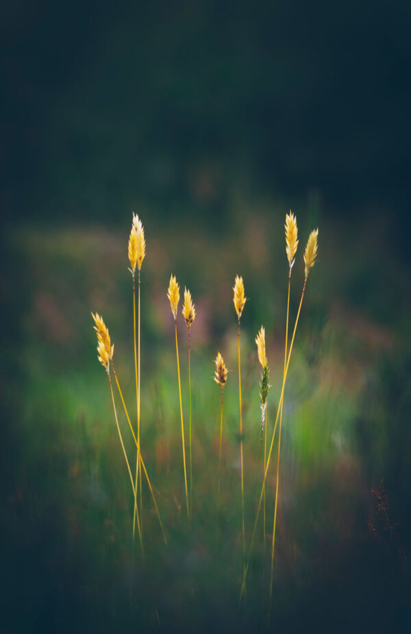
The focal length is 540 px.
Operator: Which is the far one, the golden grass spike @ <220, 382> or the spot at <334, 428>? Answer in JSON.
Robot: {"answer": "spot at <334, 428>"}
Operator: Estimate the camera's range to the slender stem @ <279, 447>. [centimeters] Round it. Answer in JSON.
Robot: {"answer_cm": 41}
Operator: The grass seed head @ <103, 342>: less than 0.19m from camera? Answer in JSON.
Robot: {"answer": false}
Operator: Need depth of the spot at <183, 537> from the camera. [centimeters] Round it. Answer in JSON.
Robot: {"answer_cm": 41}
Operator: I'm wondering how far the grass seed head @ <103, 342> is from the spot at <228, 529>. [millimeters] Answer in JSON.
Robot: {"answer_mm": 176}
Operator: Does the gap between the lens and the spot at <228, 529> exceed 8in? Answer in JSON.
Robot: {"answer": true}
